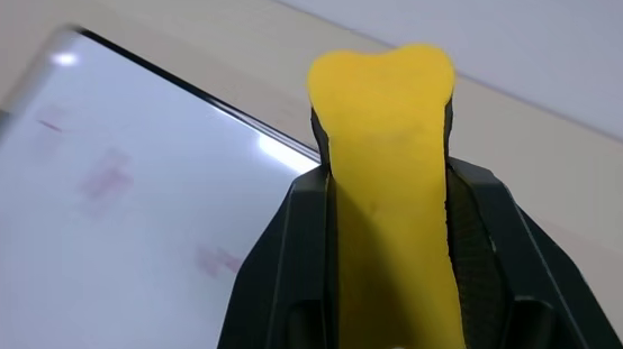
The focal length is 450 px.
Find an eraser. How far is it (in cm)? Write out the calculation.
Position in the image: (388, 238)
Edges: (380, 54), (391, 348)
Size in the image = √((391 − 380)² + (348 − 54)²) = 294 px
True size ≈ 6.2 cm
Distance = focal length × true size ÷ size in the image = 450 × 6.2 ÷ 294 = 9.5 cm
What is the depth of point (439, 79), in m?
0.099
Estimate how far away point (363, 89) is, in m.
0.095
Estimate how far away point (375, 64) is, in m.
0.098
